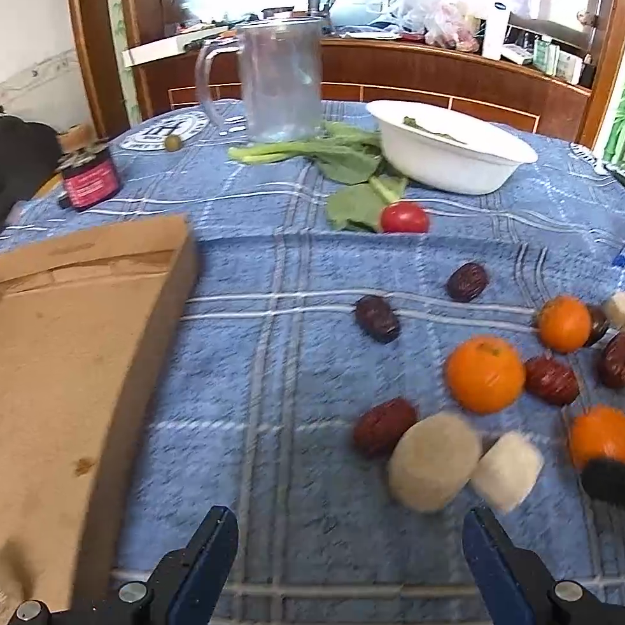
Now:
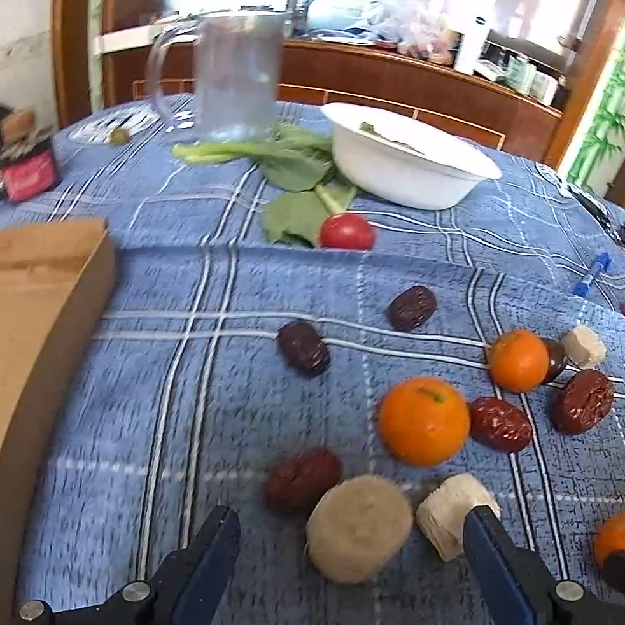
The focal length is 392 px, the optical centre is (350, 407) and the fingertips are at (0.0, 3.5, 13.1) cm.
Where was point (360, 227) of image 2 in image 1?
[415, 213]
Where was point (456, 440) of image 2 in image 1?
[513, 390]
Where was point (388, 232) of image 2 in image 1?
[440, 217]
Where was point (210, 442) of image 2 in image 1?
[302, 399]
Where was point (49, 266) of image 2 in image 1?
[131, 260]
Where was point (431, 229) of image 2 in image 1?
[479, 212]
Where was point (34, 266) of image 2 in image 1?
[116, 261]
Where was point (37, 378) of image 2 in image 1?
[141, 354]
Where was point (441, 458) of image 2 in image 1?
[501, 406]
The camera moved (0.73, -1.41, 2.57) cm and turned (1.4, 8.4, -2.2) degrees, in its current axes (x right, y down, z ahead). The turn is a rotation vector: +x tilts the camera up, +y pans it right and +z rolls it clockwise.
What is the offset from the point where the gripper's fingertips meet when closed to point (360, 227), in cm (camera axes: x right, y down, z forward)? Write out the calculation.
Match in image 1: (415, 213)
Lens distortion: too large to triangulate
Estimated depth ≈ 20.8 cm
Right of the camera ≈ 0.5 cm
Down from the camera ≈ -10.3 cm
From the fingertips = (right, down, depth) - fingertips = (0.5, -10.3, 20.8) - (0.0, 3.5, 13.1) = (0.5, -13.8, 7.7) cm
Would the fingertips close on that exact spot? no
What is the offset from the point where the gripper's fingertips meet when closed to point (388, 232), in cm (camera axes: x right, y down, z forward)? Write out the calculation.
Match in image 1: (440, 217)
Lens distortion: too large to triangulate
Estimated depth ≈ 25.0 cm
Right of the camera ≈ 2.6 cm
Down from the camera ≈ -12.1 cm
From the fingertips = (right, down, depth) - fingertips = (2.6, -12.1, 25.0) - (0.0, 3.5, 13.1) = (2.6, -15.6, 11.9) cm
Would the fingertips close on that exact spot? no
